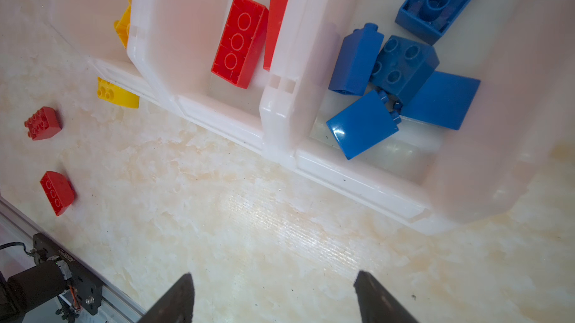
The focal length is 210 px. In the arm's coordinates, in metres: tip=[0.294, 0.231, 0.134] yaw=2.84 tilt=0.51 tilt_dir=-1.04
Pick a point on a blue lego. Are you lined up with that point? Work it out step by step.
Blue lego: pixel (361, 44)
Spot straight below the gripper: (320, 203)
Offset right in the image ≈ 0.031 m
Offset up in the image ≈ 0.119 m
Image right, in the arm's axes = (cos(yaw), sin(yaw)) = (cos(2.84), sin(2.84)) = (-0.955, 0.297)
Image up, in the arm's axes = (-sin(yaw), cos(yaw)) = (-0.297, -0.955)
Move = offset right × image right + offset up × image up = 0.031 × (-0.955, 0.297) + 0.119 × (-0.297, -0.955) = (-0.065, -0.104) m
Target = tip + move = (0.294, 0.231) + (-0.065, -0.104) = (0.229, 0.127) m
Length of the move = √((-0.065)² + (-0.104)²) = 0.123 m
Lined up (within 0.02 m)? 0.123 ≥ 0.02, so no
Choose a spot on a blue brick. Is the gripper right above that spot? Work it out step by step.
Blue brick: pixel (439, 106)
Spot straight below the gripper: (320, 203)
Offset right in the image ≈ 0.083 m
Offset up in the image ≈ 0.080 m
Image right, in the arm's axes = (cos(yaw), sin(yaw)) = (cos(2.84), sin(2.84)) = (-0.955, 0.297)
Image up, in the arm's axes = (-sin(yaw), cos(yaw)) = (-0.297, -0.955)
Move = offset right × image right + offset up × image up = 0.083 × (-0.955, 0.297) + 0.080 × (-0.297, -0.955) = (-0.103, -0.052) m
Target = tip + move = (0.294, 0.231) + (-0.103, -0.052) = (0.191, 0.179) m
Length of the move = √((-0.103)² + (-0.052)²) = 0.115 m
Lined up (within 0.02 m)? 0.115 ≥ 0.02, so no
